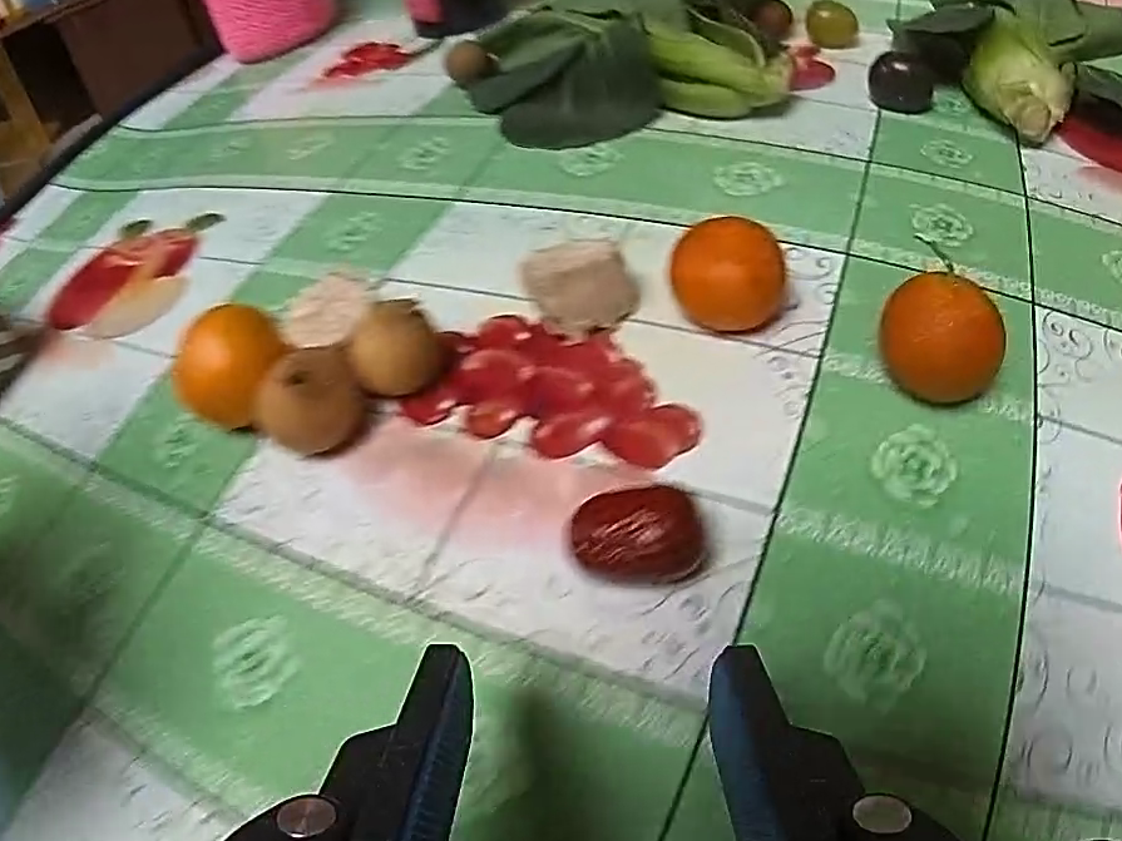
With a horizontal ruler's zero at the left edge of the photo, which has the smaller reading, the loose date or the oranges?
the loose date
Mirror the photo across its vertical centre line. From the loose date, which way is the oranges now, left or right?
left
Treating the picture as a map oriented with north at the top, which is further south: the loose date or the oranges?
the loose date
